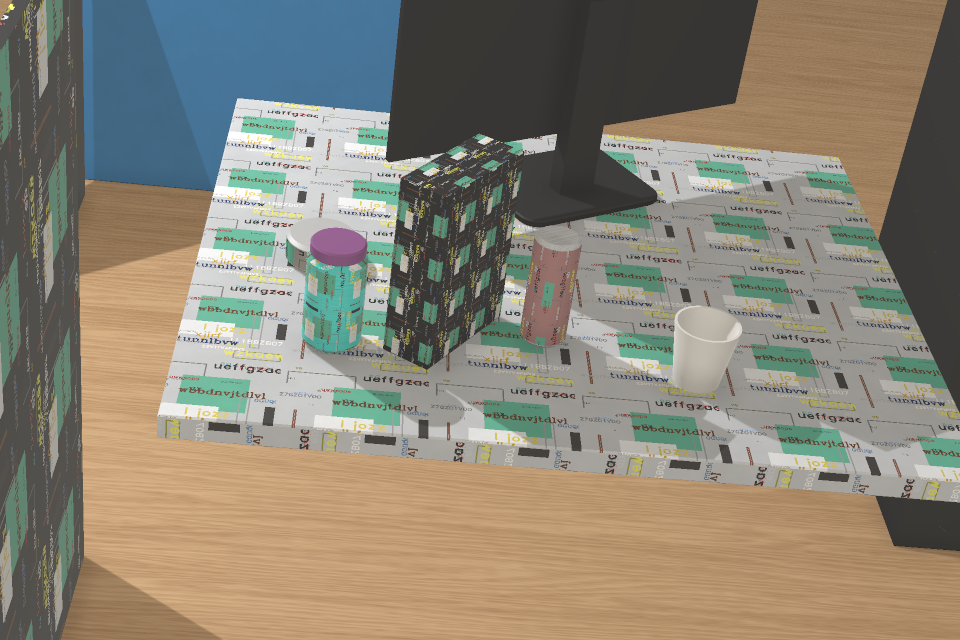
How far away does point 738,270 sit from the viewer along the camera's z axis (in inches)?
79.64

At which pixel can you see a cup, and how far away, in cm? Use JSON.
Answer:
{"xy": [703, 347], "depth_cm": 173.2}

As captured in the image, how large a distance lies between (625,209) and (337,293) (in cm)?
55.1

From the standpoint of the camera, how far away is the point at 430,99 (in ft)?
6.41

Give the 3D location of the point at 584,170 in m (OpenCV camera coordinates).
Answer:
(0.139, -0.198, 2.121)

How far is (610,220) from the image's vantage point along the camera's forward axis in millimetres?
2096

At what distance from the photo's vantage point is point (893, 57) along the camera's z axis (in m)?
5.18

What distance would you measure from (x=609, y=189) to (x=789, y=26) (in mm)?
3363

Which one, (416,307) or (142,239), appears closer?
(416,307)

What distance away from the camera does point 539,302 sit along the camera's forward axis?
5.852 feet

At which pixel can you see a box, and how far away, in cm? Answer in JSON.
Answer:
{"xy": [451, 249], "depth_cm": 168.8}

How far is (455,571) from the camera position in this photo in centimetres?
281.6

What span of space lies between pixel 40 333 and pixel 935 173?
1677 mm

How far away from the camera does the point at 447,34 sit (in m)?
1.92

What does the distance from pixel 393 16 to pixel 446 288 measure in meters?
2.05

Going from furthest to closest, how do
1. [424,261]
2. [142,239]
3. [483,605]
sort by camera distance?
[142,239] > [483,605] > [424,261]

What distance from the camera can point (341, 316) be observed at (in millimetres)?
1725

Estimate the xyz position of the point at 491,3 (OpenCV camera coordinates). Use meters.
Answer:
(0.014, -0.382, 1.928)

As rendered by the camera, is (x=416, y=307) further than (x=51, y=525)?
No
